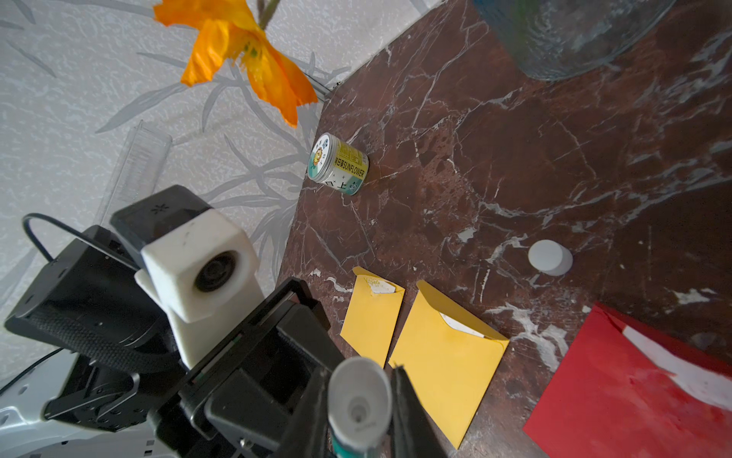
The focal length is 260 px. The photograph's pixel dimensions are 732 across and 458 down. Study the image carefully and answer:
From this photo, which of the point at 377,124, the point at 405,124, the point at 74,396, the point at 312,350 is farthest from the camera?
the point at 377,124

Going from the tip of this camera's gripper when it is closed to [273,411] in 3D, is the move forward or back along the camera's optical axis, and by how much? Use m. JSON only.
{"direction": "forward", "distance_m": 0.020}

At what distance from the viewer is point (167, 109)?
0.614 m

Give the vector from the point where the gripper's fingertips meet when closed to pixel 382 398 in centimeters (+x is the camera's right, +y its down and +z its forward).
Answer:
(0.8, 0.1, -1.0)

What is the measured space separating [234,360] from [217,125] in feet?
2.276

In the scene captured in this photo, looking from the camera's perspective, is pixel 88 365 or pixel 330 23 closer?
pixel 88 365

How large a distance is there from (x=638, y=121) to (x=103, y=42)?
2.916 ft

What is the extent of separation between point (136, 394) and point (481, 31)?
0.509 metres

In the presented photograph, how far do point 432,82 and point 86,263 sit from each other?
1.423 feet

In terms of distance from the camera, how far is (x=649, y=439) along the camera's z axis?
153 mm

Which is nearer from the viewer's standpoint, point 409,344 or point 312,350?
point 312,350

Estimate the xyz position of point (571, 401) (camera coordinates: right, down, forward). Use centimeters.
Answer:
(15.4, 11.4, 18.5)

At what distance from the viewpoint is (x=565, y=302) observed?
0.667 feet

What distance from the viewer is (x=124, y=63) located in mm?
570

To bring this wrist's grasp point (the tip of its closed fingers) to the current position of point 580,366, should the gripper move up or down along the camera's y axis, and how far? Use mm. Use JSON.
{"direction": "down", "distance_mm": 40}

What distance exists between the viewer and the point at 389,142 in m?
0.453

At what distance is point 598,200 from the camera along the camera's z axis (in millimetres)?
203

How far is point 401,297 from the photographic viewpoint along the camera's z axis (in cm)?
33.6

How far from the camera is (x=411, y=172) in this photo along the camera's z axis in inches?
15.17

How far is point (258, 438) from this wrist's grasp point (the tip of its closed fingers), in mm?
55

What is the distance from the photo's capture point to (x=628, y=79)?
207 mm

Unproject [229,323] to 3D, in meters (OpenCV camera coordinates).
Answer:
(-0.073, 0.049, 0.146)

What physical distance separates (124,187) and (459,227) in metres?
0.700

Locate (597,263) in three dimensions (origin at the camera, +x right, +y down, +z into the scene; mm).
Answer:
(182, 23, 194)

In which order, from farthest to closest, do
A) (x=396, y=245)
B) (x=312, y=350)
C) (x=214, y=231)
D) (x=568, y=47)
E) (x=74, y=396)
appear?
(x=396, y=245)
(x=568, y=47)
(x=74, y=396)
(x=312, y=350)
(x=214, y=231)

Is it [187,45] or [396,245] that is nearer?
[396,245]

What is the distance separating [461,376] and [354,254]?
9.65 inches
